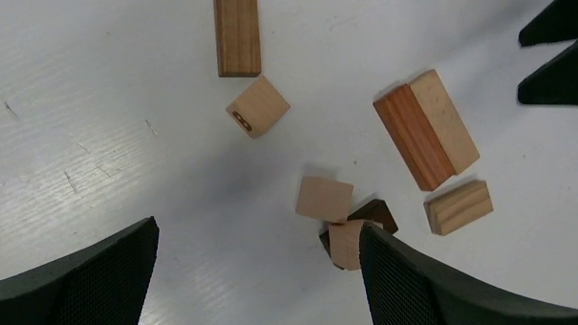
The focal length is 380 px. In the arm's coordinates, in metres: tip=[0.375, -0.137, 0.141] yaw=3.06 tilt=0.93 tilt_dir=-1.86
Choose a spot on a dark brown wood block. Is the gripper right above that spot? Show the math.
Dark brown wood block: at (374, 211)
Going straight down, the gripper lands at: (216, 210)
Offset right in the picture ≈ 0.124 m
Offset up in the picture ≈ -0.001 m
Picture right, in the arm's axes = (cos(yaw), sin(yaw)) = (cos(3.06), sin(3.06)) = (-0.997, 0.082)
Picture up, in the arm's axes = (-sin(yaw), cos(yaw)) = (-0.082, -0.997)
Move = offset right · picture right + offset up · picture up = 0.124 · (-0.997, 0.082) + (-0.001) · (-0.082, -0.997) = (-0.124, 0.011) m
New position = tip + move = (0.375, -0.137) + (-0.124, 0.011) = (0.251, -0.126) m
Length of the move = √((-0.124)² + 0.011²) = 0.124 m
Lined up (within 0.02 m)? 0.124 ≥ 0.02, so no
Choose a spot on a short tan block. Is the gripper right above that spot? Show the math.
Short tan block: at (260, 106)
Going straight down, the gripper lands at: (216, 210)
Offset right in the picture ≈ 0.024 m
Offset up in the picture ≈ 0.071 m
Picture right, in the arm's axes = (cos(yaw), sin(yaw)) = (cos(3.06), sin(3.06)) = (-0.997, 0.082)
Picture up, in the arm's axes = (-sin(yaw), cos(yaw)) = (-0.082, -0.997)
Move = offset right · picture right + offset up · picture up = 0.024 · (-0.997, 0.082) + 0.071 · (-0.082, -0.997) = (-0.030, -0.069) m
New position = tip + move = (0.375, -0.137) + (-0.030, -0.069) = (0.345, -0.206) m
Length of the move = √((-0.030)² + (-0.069)²) = 0.075 m
Lined up (within 0.02 m)? 0.075 ≥ 0.02, so no
